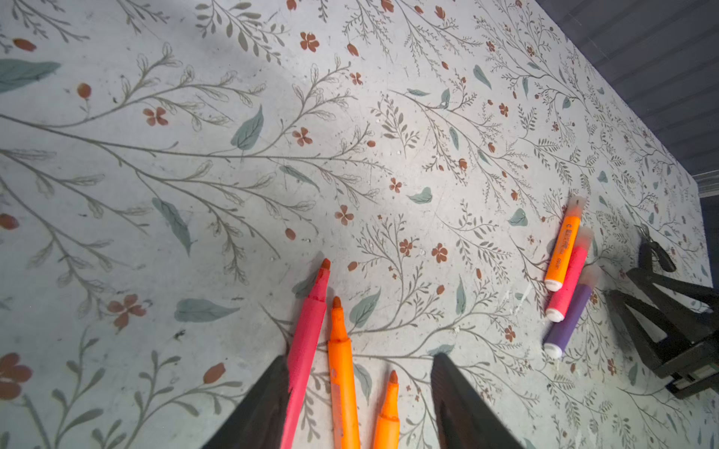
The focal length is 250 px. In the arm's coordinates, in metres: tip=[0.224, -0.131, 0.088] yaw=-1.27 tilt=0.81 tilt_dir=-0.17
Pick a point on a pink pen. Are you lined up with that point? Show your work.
Pink pen: pixel (300, 357)
Spot straight below the gripper: (311, 340)
Offset right in the image: about -0.006 m
Offset up in the image: about -0.009 m
Image right, in the arm's axes = (cos(yaw), sin(yaw)) = (cos(-1.27), sin(-1.27)) = (0.296, -0.955)
Image up, in the arm's axes = (-sin(yaw), cos(yaw)) = (0.955, 0.296)
Move = offset right * image right + offset up * image up = -0.006 * (0.296, -0.955) + (-0.009) * (0.955, 0.296) = (-0.010, 0.003) m
New position = tip + move = (0.224, -0.131) + (-0.010, 0.003) = (0.214, -0.128) m
Distance to move = sqrt((-0.010)^2 + 0.003^2) = 0.010 m
Lined up (within 0.02 m)? 0.010 < 0.02, so yes
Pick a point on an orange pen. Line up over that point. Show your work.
Orange pen: pixel (345, 421)
Spot straight below the gripper: (311, 340)
Offset right in the image: about 0.023 m
Offset up in the image: about -0.045 m
Image right, in the arm's axes = (cos(yaw), sin(yaw)) = (cos(-1.27), sin(-1.27)) = (0.296, -0.955)
Image up, in the arm's axes = (-sin(yaw), cos(yaw)) = (0.955, 0.296)
Move = offset right * image right + offset up * image up = 0.023 * (0.296, -0.955) + (-0.045) * (0.955, 0.296) = (-0.036, -0.035) m
New position = tip + move = (0.224, -0.131) + (-0.036, -0.035) = (0.188, -0.166) m
Distance to move = sqrt((-0.036)^2 + (-0.035)^2) = 0.050 m
Lined up to begin with (within 0.02 m)? 0.050 >= 0.02, so no
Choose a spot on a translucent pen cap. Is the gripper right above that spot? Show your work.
Translucent pen cap: pixel (590, 275)
Spot straight below the gripper: (311, 340)
Offset right in the image: about 0.330 m
Offset up in the image: about 0.040 m
Image right, in the arm's axes = (cos(yaw), sin(yaw)) = (cos(-1.27), sin(-1.27)) = (0.296, -0.955)
Image up, in the arm's axes = (-sin(yaw), cos(yaw)) = (0.955, 0.296)
Move = offset right * image right + offset up * image up = 0.330 * (0.296, -0.955) + 0.040 * (0.955, 0.296) = (0.136, -0.303) m
New position = tip + move = (0.224, -0.131) + (0.136, -0.303) = (0.360, -0.434) m
Distance to move = sqrt(0.136^2 + (-0.303)^2) = 0.332 m
Lined up (within 0.02 m)? 0.332 >= 0.02, so no
